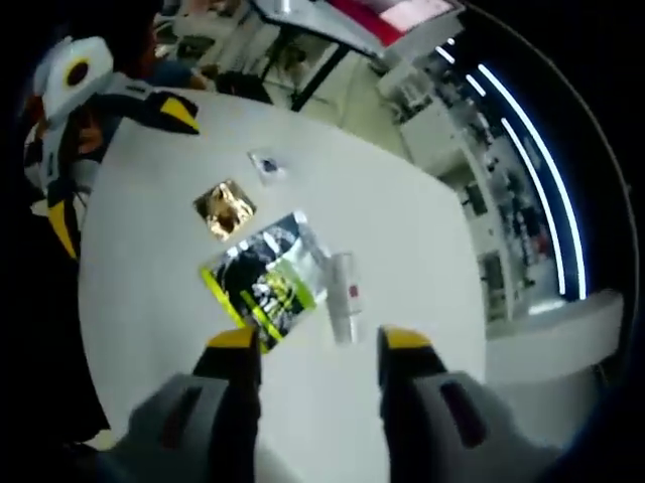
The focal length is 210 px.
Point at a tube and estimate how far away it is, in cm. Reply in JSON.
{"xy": [344, 296], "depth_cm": 25.9}
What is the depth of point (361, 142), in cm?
45.5
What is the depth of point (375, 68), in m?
3.04
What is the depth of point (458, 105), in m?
3.04
